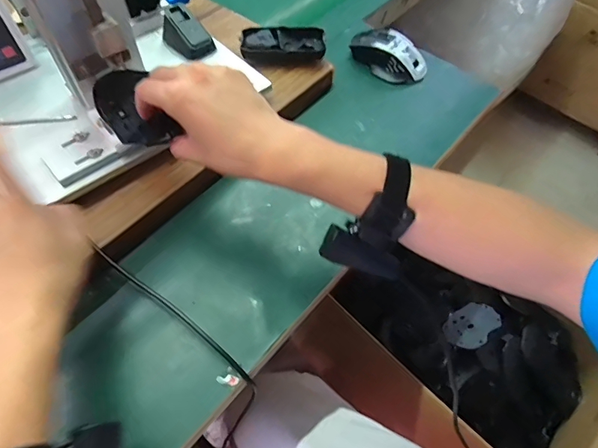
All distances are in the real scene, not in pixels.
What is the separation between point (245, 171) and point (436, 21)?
4.057 ft

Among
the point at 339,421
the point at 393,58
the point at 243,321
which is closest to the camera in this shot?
the point at 243,321

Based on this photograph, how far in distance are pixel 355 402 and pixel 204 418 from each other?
511 millimetres

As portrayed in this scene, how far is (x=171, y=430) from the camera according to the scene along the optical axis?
13.79 inches

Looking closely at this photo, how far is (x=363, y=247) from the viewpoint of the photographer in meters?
0.365

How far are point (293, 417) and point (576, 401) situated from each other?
0.638m

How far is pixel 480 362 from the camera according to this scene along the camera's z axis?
76.2 centimetres

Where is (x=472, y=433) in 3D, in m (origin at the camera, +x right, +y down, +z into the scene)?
(0.273, 0.330, 0.671)

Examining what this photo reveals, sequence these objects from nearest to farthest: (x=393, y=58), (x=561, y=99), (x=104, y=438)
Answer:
1. (x=104, y=438)
2. (x=393, y=58)
3. (x=561, y=99)

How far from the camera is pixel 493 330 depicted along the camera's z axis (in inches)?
31.01

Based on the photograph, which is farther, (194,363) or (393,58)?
(393,58)

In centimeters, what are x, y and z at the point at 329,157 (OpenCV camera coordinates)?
(2.4, -5.1, 32.7)

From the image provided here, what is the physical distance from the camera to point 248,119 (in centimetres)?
33.6

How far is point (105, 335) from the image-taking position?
0.422m

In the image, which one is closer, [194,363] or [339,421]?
[194,363]

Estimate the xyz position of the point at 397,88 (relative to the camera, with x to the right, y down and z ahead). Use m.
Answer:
(0.135, -0.186, 0.582)

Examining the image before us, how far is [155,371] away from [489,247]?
0.297m

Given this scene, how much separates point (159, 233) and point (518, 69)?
1.066 metres

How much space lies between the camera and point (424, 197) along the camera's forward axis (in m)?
0.329

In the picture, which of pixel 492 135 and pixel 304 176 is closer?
pixel 304 176

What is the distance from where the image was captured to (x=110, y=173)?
1.429 feet

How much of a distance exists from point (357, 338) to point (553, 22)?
0.957m

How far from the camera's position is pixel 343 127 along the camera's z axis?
546mm
